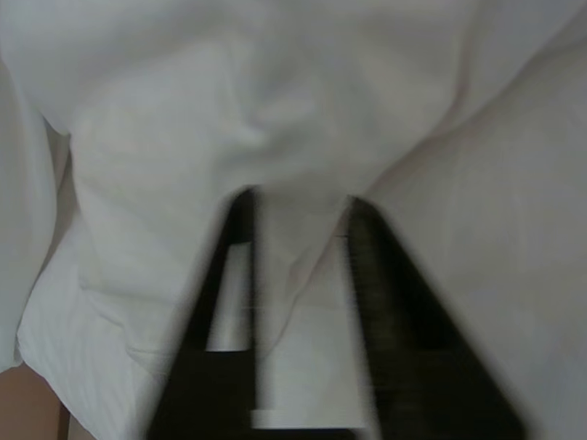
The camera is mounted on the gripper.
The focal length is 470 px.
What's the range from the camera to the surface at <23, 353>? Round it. Looks like 0.48 meters.
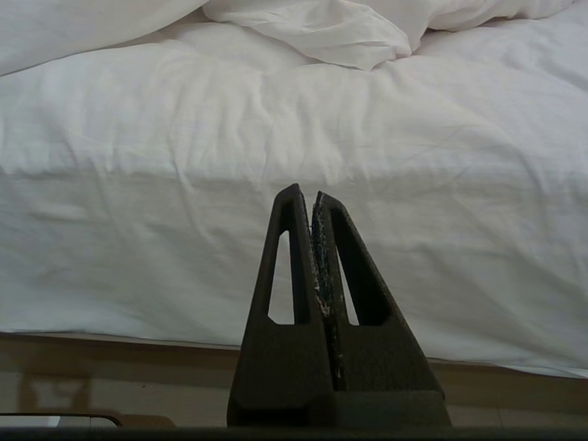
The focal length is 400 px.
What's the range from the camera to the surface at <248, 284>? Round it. Looks like 0.38 meters.
